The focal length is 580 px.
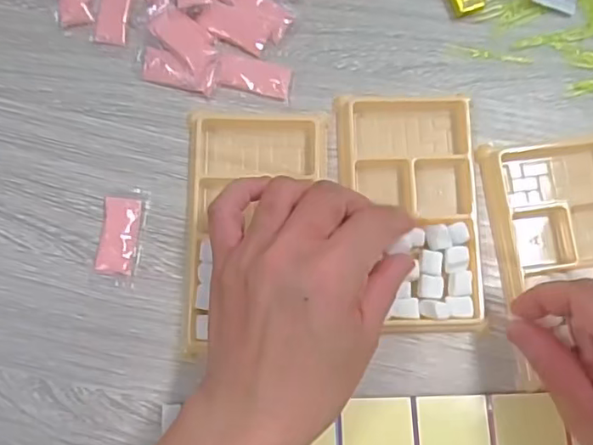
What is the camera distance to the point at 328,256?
240 millimetres

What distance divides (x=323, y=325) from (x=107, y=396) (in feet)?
0.464

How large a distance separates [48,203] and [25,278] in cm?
4.3

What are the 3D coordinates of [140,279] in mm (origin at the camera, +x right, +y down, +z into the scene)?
(-85, 31, 319)

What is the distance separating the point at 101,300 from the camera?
31.7cm

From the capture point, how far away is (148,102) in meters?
0.341

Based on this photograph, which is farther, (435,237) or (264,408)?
(435,237)

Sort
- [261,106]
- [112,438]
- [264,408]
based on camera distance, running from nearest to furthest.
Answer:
1. [264,408]
2. [112,438]
3. [261,106]

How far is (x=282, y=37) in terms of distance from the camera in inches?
13.67

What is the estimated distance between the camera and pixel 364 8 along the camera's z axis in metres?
0.353

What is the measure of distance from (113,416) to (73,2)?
240 mm

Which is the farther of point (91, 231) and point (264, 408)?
point (91, 231)

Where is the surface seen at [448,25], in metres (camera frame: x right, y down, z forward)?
(0.091, -0.119, 0.352)

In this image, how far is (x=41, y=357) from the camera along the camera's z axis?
310 millimetres

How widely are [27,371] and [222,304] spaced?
0.127 m

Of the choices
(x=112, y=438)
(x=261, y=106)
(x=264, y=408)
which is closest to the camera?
(x=264, y=408)

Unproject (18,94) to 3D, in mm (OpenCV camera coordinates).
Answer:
(-164, -75, 343)

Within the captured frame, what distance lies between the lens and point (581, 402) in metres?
0.258

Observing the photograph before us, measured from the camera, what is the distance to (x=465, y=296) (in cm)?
31.4

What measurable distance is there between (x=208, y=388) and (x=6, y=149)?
18.9 centimetres

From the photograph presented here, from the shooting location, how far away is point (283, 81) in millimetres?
343

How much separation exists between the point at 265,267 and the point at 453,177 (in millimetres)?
141

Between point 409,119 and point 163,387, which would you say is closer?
point 163,387
